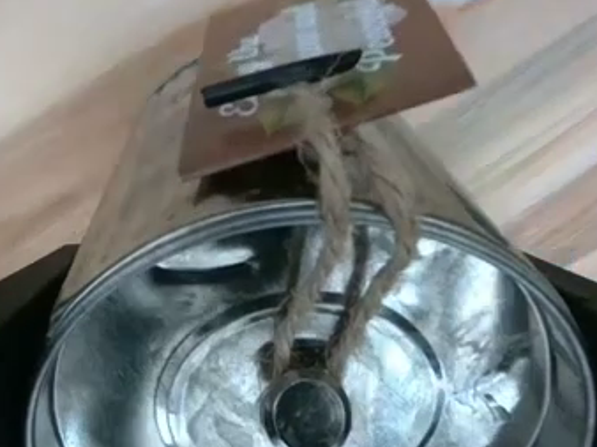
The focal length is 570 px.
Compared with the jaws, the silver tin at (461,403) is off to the right.
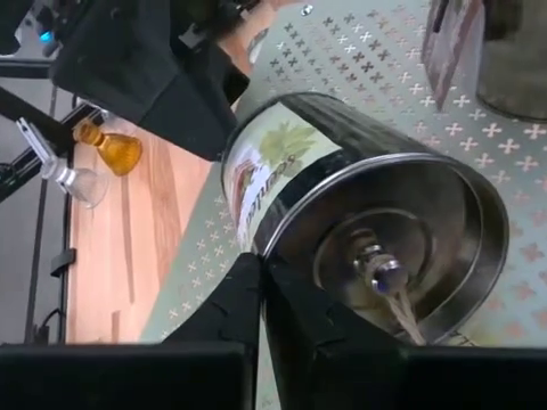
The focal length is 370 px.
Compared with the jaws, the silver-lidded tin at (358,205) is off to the right.
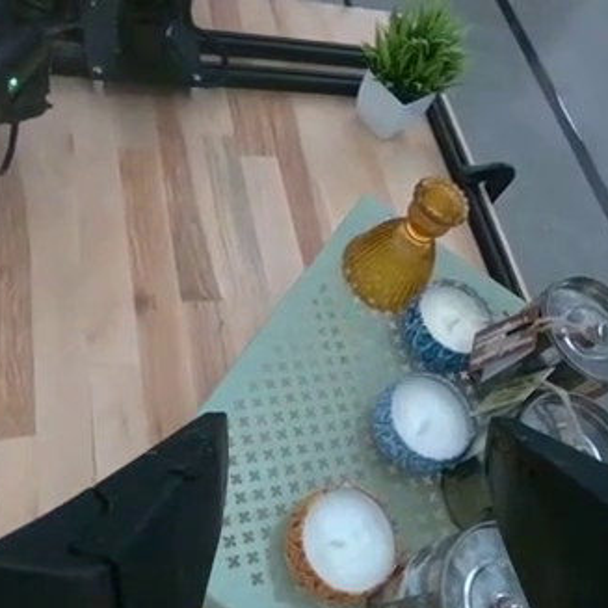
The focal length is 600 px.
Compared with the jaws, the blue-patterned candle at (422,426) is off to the right.
